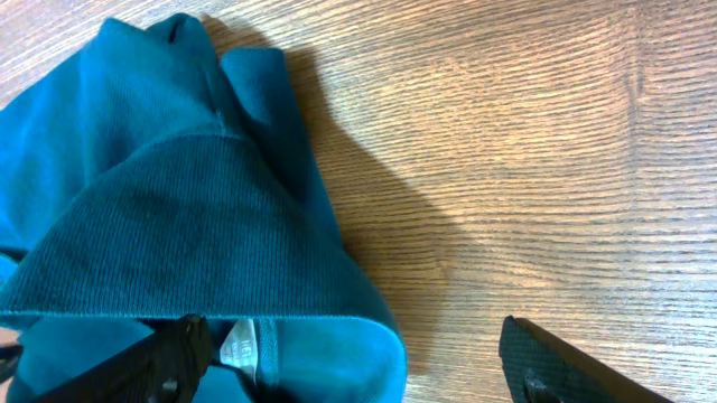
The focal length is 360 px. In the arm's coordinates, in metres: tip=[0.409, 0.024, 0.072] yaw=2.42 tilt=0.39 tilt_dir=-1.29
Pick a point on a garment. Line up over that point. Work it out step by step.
Garment: at (168, 219)
Where the gripper would land: (413, 238)
Offset right in the image ~ -0.078 m
Offset up in the image ~ 0.019 m
Image right, in the arm's axes = (cos(yaw), sin(yaw)) = (cos(2.42), sin(2.42)) = (-0.751, 0.661)
Image up, in the arm's axes = (-sin(yaw), cos(yaw)) = (-0.661, -0.751)
Move = offset right * image right + offset up * image up = -0.078 * (-0.751, 0.661) + 0.019 * (-0.661, -0.751) = (0.046, -0.066) m
Goal = tip + move = (0.409, 0.024) + (0.046, -0.066) = (0.455, -0.042) m
Distance to move = sqrt(0.046**2 + (-0.066)**2) = 0.080 m
Lined up to begin with (within 0.02 m)? 0.080 >= 0.02, so no
